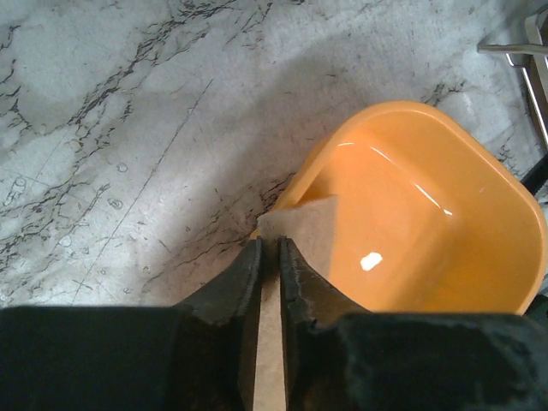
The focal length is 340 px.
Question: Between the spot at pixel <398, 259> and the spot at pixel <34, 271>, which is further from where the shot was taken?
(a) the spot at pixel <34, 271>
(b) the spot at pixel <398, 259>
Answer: (b) the spot at pixel <398, 259>

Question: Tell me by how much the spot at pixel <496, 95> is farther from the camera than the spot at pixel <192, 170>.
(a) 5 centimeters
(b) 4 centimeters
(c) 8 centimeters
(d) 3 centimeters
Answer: (a) 5 centimeters

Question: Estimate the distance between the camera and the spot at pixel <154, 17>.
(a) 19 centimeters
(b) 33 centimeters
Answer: (a) 19 centimeters

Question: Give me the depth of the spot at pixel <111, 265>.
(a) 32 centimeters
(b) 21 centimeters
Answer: (b) 21 centimeters

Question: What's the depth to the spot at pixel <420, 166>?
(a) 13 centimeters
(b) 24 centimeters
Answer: (b) 24 centimeters

